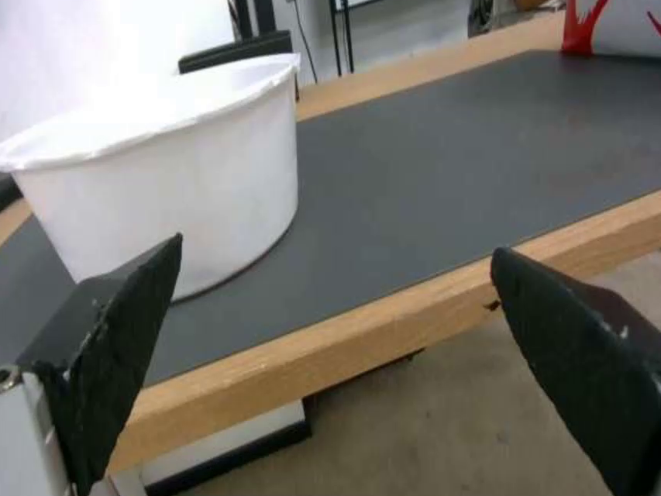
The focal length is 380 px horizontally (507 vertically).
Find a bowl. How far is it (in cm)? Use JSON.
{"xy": [159, 169], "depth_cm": 22.3}
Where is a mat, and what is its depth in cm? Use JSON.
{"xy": [438, 153], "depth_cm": 38.2}
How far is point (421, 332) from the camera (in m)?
0.240
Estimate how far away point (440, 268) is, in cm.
24.7
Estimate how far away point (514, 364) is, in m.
1.215
